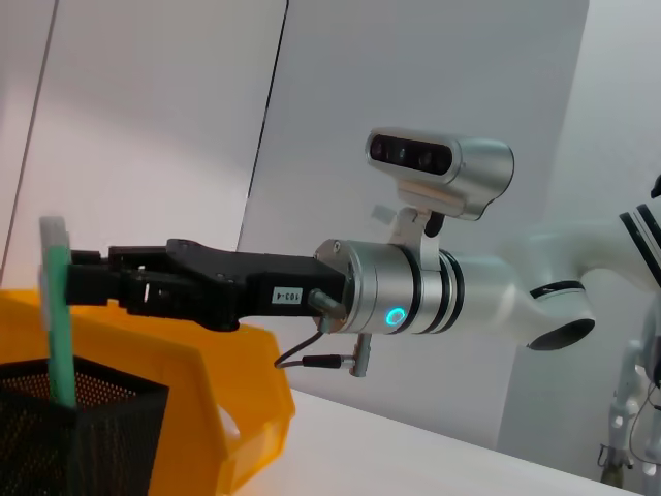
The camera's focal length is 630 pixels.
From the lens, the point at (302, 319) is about 35.0 in away.
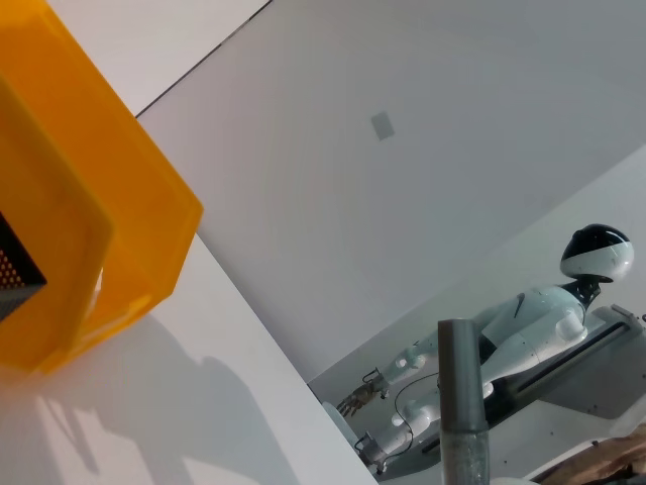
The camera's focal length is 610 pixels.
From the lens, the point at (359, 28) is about 29.0 in away.
